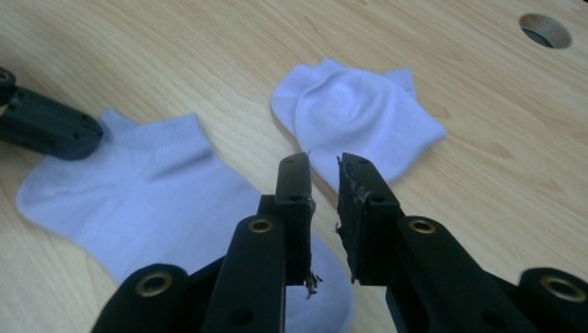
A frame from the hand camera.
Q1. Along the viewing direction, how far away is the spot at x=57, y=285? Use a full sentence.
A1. The distance between the lens and the spot at x=57, y=285 is 14.4 centimetres.

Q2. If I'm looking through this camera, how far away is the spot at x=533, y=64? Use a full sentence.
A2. The spot at x=533, y=64 is at a depth of 26.2 centimetres.

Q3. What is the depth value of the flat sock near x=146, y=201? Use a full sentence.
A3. The depth of the flat sock near x=146, y=201 is 16.4 centimetres.

